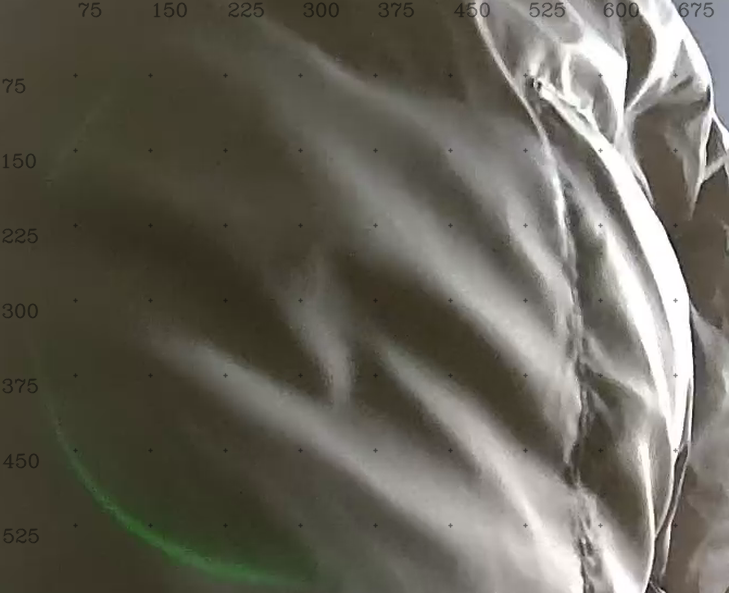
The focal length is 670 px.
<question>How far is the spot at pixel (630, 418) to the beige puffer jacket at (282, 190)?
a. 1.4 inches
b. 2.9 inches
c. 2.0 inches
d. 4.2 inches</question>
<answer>c</answer>
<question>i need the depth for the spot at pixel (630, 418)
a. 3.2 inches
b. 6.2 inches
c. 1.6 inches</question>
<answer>a</answer>
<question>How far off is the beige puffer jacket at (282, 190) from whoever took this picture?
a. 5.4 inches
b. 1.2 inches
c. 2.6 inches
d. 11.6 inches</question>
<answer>c</answer>
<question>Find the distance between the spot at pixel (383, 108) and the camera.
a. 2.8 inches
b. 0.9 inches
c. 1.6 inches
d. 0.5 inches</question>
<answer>a</answer>
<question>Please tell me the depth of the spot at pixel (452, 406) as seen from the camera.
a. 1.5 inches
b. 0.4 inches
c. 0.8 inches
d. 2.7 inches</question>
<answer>d</answer>
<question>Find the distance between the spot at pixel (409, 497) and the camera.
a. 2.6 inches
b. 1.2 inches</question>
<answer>a</answer>
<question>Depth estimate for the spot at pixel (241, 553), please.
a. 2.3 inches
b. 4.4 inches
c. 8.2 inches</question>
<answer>a</answer>
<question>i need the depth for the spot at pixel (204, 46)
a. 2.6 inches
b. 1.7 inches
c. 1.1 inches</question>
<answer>a</answer>
